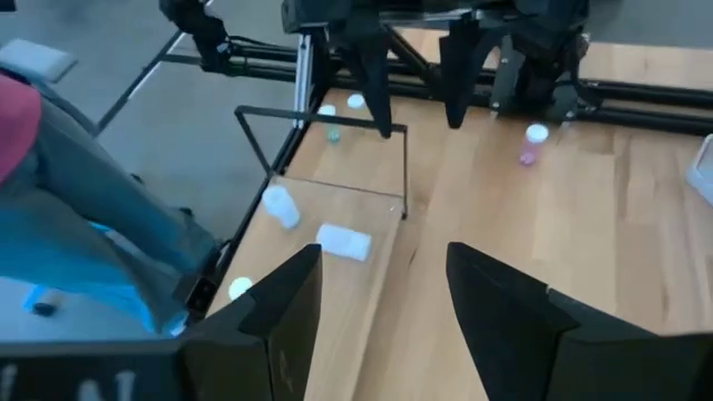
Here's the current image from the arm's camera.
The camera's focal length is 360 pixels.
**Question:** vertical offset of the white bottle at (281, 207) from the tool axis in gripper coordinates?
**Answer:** down by 4.2 in

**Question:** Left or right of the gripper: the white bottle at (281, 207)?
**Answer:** left

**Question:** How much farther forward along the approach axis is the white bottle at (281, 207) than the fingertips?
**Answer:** 12.3 in

